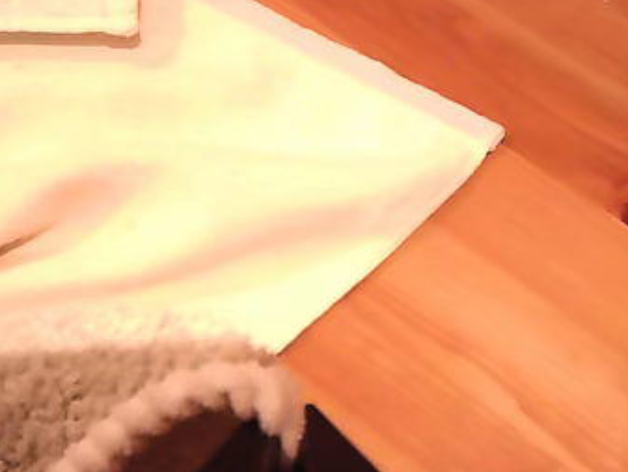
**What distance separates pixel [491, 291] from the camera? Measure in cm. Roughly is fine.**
31 centimetres.

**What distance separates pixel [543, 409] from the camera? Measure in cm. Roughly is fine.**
29 centimetres.

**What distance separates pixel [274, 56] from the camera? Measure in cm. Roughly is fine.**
35 centimetres.

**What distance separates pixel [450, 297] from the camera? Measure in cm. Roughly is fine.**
31 centimetres.

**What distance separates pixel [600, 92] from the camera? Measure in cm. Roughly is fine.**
35 centimetres.

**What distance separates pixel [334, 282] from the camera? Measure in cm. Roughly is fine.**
31 centimetres.

